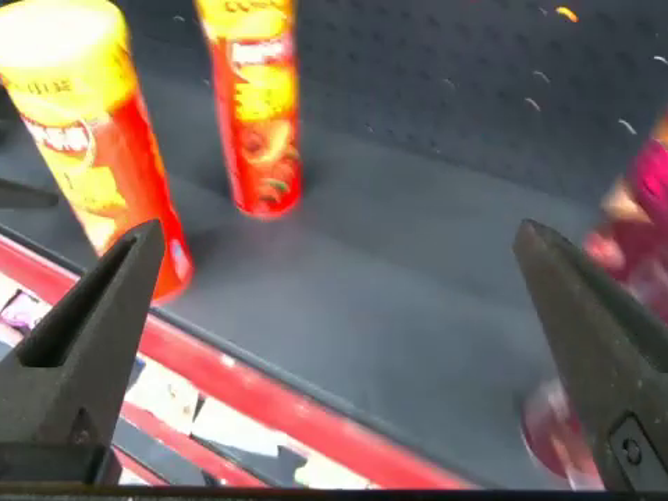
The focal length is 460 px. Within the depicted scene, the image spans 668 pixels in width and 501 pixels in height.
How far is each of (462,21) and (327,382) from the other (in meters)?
0.32

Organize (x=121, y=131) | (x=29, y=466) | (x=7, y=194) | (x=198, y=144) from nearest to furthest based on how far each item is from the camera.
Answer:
(x=29, y=466) → (x=121, y=131) → (x=7, y=194) → (x=198, y=144)

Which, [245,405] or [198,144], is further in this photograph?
[198,144]

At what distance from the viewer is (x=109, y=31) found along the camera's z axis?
206mm

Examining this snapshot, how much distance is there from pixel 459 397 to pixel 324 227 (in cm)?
18.4

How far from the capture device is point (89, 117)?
21.8 cm

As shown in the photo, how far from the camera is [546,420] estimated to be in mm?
280

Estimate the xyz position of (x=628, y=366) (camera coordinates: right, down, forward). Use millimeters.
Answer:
(49, 20, 81)

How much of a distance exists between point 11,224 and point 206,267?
202mm

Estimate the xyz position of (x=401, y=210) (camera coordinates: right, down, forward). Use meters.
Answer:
(0.061, -0.037, 0.439)

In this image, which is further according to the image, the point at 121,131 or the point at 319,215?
the point at 319,215

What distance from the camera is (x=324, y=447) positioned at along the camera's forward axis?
313 mm

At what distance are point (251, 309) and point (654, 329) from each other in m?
0.30

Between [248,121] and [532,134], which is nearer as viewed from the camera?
[248,121]

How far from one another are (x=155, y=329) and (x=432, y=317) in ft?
0.71

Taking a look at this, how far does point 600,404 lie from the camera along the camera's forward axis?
0.09m

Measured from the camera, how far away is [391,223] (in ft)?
1.40

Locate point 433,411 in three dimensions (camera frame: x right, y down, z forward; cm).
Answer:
(6.5, 10.7, 31.1)

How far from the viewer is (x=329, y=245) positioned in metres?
0.41

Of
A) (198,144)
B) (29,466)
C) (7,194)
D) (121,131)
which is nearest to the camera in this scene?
(29,466)

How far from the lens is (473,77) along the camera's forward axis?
1.394 ft

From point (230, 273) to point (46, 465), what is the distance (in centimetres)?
32.5

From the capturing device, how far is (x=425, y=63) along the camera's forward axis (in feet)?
1.43
